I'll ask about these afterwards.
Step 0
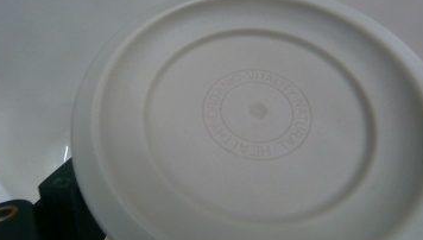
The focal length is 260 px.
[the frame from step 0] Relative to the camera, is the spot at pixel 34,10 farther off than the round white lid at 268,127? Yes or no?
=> Yes.
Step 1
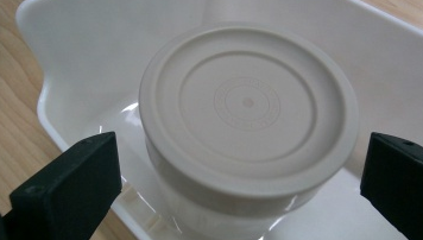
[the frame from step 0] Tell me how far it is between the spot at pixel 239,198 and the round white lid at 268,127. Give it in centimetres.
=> 2.4
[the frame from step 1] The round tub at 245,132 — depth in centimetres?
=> 8.9
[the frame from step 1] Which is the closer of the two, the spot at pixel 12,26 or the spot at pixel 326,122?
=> spot at pixel 326,122
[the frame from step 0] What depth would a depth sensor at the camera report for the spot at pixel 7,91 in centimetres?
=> 10.9
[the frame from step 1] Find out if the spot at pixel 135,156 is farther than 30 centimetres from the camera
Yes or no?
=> No.
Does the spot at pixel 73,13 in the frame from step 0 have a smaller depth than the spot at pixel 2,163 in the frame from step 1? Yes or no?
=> Yes.
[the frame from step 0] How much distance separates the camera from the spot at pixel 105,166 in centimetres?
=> 6.5
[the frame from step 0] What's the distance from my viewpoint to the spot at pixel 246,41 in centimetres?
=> 9.2
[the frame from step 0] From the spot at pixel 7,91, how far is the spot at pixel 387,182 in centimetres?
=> 14.0
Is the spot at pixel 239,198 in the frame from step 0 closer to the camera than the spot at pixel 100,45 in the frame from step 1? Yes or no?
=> Yes.
